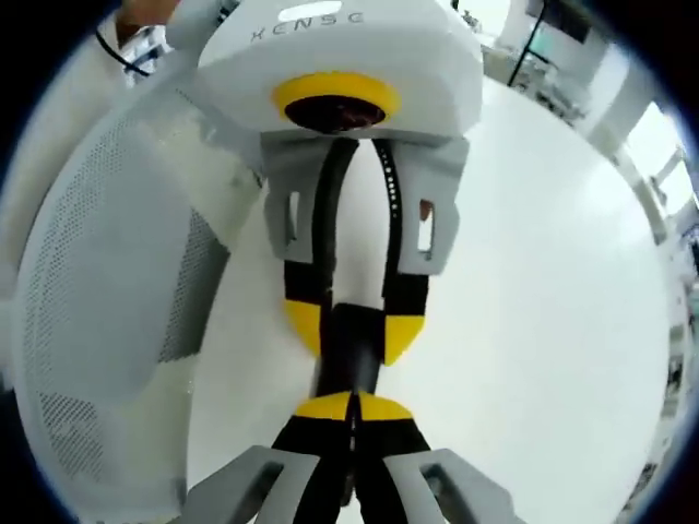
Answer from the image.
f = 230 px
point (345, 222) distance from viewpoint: 186mm
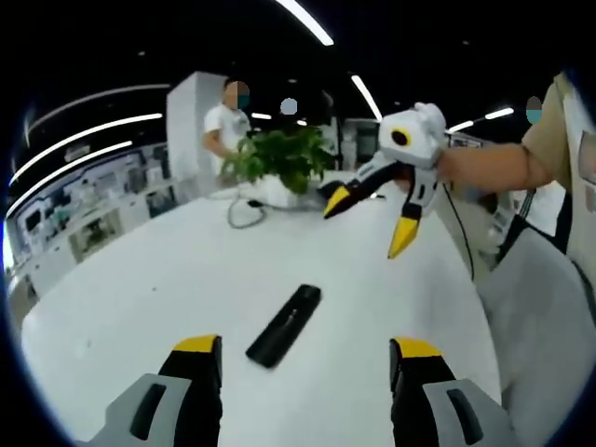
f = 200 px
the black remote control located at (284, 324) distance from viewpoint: 240mm
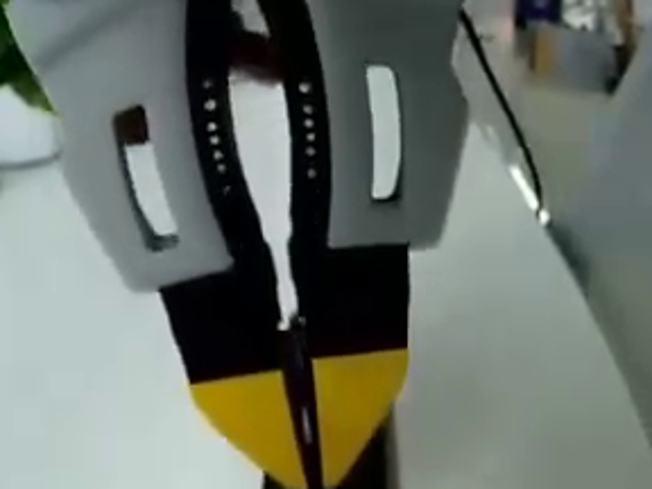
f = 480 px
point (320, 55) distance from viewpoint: 79mm
